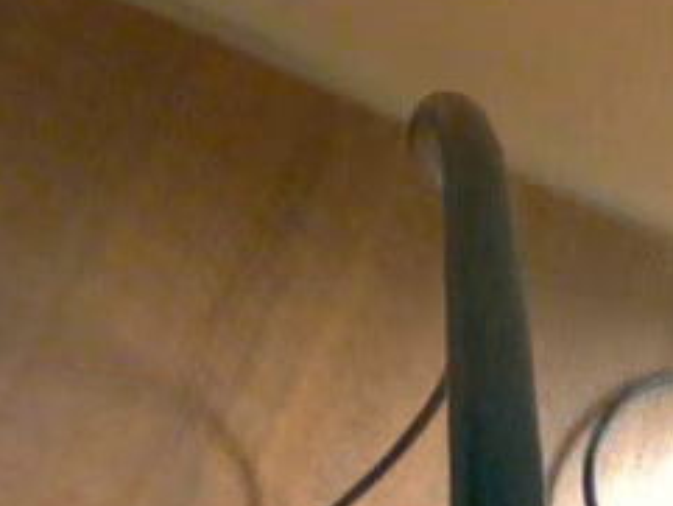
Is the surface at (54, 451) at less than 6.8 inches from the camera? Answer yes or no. no
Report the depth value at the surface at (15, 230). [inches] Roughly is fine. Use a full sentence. From the viewpoint of this photo, the surface at (15, 230) is 18 inches away.
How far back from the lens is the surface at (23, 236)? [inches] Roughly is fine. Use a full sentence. The surface at (23, 236) lies at roughly 18 inches from the camera.
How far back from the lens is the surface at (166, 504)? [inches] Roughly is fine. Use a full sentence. In camera coordinates, the surface at (166, 504) has a depth of 17 inches.
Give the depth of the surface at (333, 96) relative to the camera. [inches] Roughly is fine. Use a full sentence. Seen from the camera, the surface at (333, 96) lies at a depth of 19 inches.
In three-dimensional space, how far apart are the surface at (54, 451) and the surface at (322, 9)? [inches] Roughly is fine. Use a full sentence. The surface at (322, 9) lies at a distance from the surface at (54, 451) of about 9 inches.
